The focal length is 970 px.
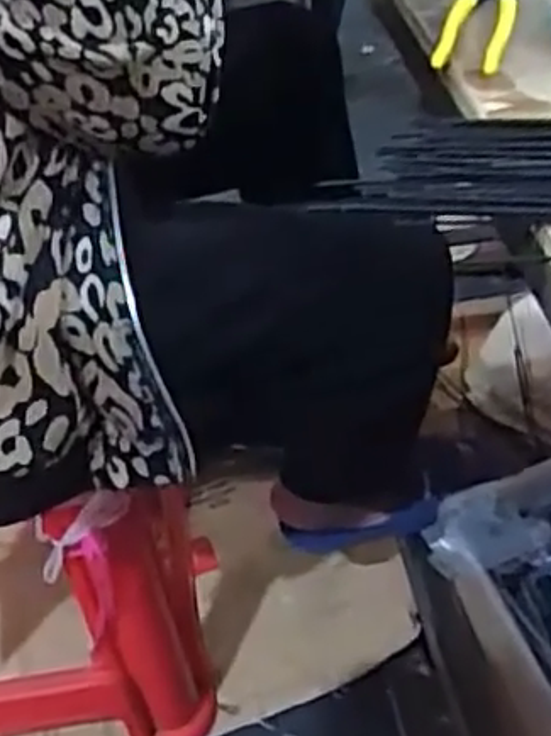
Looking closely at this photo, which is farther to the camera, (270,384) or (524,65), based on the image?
(270,384)

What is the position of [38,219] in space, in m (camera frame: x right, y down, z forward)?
(-0.162, -0.102, 0.659)

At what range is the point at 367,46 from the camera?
202.5cm

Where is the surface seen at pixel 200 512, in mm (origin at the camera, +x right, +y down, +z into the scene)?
(-96, 185, 1279)

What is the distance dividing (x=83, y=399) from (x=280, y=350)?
0.481 feet

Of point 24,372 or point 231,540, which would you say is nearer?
point 24,372

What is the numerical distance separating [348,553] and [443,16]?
710 mm

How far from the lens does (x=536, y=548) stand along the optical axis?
986 mm

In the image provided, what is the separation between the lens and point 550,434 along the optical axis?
52.30 inches

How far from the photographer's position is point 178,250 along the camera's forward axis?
712mm

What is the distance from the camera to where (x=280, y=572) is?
121.1 cm

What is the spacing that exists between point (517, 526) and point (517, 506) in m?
0.025

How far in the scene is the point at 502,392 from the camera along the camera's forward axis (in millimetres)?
1365

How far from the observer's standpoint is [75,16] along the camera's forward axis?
0.571m

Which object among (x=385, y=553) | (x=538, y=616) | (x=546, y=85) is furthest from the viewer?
(x=385, y=553)

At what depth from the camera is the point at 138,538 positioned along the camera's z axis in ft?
3.844

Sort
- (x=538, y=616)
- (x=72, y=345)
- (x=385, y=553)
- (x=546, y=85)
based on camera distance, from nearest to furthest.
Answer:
(x=546, y=85) → (x=72, y=345) → (x=538, y=616) → (x=385, y=553)

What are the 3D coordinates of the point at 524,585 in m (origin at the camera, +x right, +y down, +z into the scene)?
(0.245, 0.212, 0.972)

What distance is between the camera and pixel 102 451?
0.736 m

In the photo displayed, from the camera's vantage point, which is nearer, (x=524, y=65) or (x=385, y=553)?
(x=524, y=65)

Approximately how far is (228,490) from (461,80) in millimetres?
759

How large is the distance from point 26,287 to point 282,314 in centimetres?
17.7

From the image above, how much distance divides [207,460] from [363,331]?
61.0 centimetres
